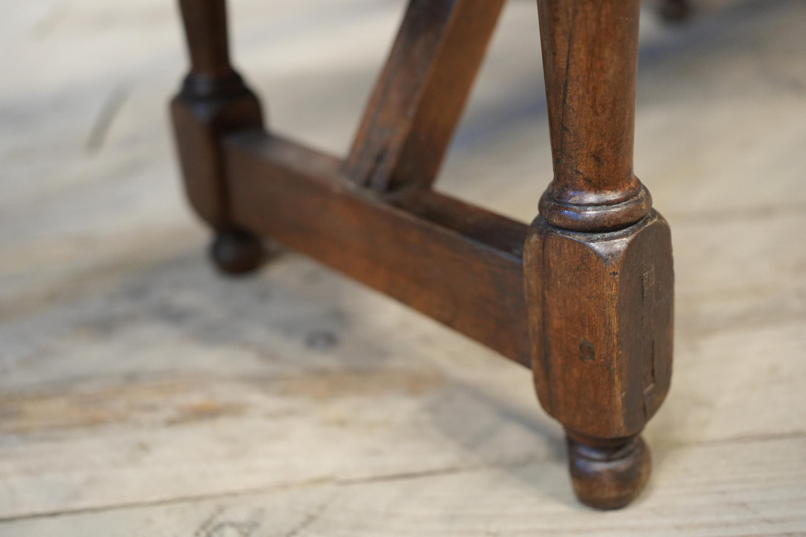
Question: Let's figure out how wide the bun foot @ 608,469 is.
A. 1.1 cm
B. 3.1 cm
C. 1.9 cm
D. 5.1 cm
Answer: B

